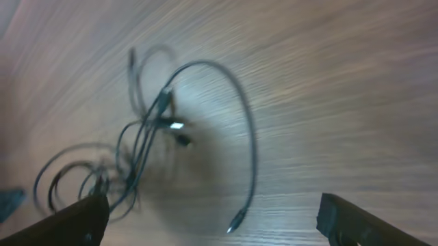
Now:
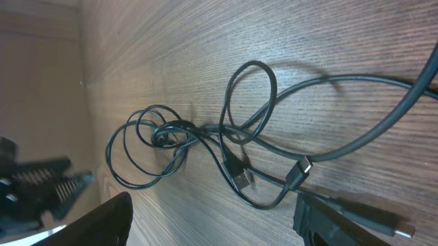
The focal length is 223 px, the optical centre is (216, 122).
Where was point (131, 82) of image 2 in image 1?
[66, 129]
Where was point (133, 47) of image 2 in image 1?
[64, 97]
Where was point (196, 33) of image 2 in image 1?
[122, 69]
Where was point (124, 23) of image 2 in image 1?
[51, 79]
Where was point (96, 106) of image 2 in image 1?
[20, 174]
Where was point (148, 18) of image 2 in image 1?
[77, 69]
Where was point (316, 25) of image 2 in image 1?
[194, 45]
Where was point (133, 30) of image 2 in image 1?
[62, 82]
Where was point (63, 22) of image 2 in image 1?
out of view
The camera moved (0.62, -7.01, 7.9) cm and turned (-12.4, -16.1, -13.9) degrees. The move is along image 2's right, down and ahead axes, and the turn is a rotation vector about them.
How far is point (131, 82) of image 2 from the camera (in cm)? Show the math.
Same point in image 1: (66, 129)
Lens distortion: small
Corrected for the turn = (66, 129) rotated by (12.4, 16.1, 13.9) degrees = (149, 57)
Parallax in y = 57 − 82 = -25 px
Pixels from centre = 57 − 122 = -65 px
Depth = (focal length × move down − pixels from centre × move ahead) / parallax = (223 × (-7.01) − (-65) × 7.9) / (-25) = (-1563.23 − (-513.5)) / (-25) = -1049.73 / (-25) = 42.0 cm
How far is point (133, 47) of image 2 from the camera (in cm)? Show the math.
Same point in image 1: (64, 97)
Lens distortion: small
Corrected for the turn = (64, 97) rotated by (12.4, 16.1, 13.9) degrees = (151, 26)
Parallax in y = 26 − 47 = -21 px
Pixels from centre = 26 − 122 = -96 px
Depth = (focal length × move down − pixels from centre × move ahead) / parallax = (223 × (-7.01) − (-96) × 7.9) / (-21) = (-1563.23 − (-758.4)) / (-21) = -804.83 / (-21) = 38.3 cm
